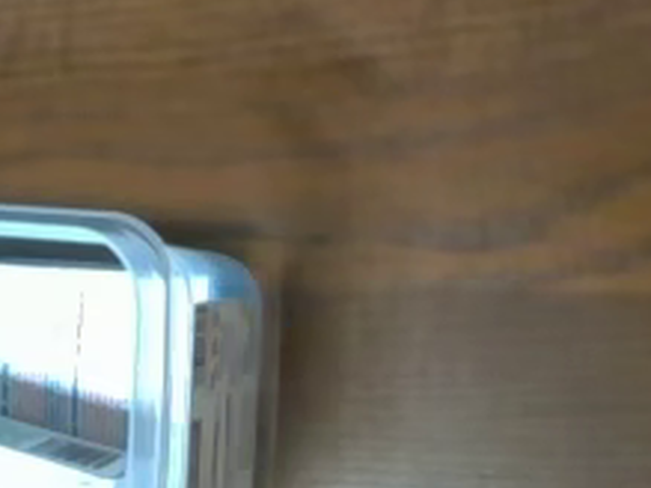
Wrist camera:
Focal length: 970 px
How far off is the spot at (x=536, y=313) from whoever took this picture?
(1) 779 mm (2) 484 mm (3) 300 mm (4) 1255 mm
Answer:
(3)
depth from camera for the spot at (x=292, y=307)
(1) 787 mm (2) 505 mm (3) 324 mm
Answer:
(3)
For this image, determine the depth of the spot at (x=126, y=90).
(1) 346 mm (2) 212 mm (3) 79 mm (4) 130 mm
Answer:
(1)
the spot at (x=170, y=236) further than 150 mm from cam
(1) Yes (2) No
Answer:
(1)
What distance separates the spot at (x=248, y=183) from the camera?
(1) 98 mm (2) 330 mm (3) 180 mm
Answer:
(2)
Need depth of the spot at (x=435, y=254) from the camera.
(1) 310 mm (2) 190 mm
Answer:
(1)
